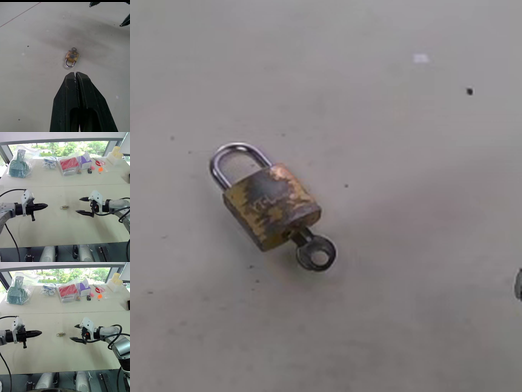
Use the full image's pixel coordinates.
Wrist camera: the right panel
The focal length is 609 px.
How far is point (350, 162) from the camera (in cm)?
21.5
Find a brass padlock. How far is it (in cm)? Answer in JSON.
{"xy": [267, 203], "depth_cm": 19.2}
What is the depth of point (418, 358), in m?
0.174
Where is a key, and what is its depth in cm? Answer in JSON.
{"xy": [310, 249], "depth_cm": 19.3}
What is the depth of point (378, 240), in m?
0.197
